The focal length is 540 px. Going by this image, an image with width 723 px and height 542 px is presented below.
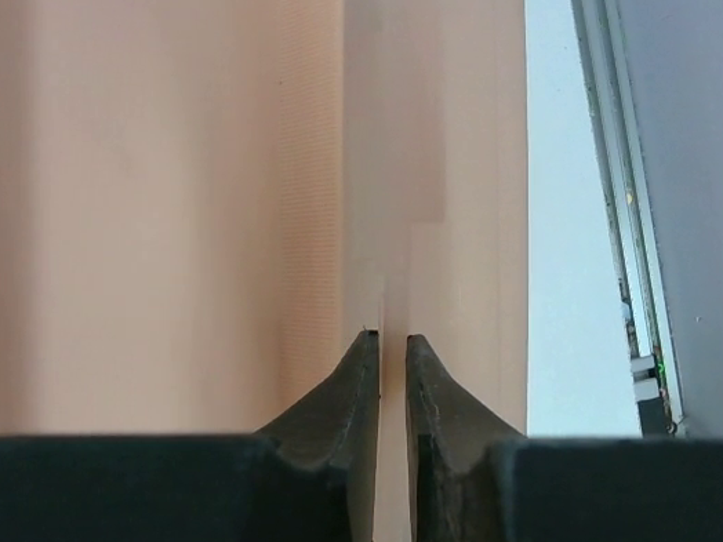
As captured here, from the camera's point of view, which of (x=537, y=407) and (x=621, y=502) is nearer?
(x=621, y=502)

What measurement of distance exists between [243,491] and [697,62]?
0.46m

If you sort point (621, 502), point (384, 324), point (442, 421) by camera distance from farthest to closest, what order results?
point (384, 324), point (442, 421), point (621, 502)

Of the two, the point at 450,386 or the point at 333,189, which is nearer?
the point at 450,386

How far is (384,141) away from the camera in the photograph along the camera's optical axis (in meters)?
0.19

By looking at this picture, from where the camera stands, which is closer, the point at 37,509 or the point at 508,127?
the point at 37,509

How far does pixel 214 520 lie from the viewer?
1.25 inches

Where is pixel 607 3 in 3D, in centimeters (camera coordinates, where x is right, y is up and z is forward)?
(20.9, 22.7, 44.5)

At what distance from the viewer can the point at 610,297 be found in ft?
1.29

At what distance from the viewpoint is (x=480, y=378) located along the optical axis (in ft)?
0.60

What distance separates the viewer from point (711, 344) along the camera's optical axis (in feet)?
1.34

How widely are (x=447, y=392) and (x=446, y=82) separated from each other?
0.431 feet

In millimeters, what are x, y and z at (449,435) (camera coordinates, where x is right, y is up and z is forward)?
(13, -24, 78)

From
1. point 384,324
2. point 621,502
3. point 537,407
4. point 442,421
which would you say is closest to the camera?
point 621,502

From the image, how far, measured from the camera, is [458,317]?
0.599 ft

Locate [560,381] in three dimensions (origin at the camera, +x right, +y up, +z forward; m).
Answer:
(0.147, -0.081, 0.387)

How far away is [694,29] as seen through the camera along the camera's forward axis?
1.224ft

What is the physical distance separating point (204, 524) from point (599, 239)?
409 mm

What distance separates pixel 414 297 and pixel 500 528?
0.15 m

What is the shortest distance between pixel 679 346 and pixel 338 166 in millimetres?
395

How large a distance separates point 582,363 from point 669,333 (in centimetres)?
12.0

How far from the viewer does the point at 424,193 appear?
0.18 metres

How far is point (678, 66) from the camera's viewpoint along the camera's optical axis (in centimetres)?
39.4
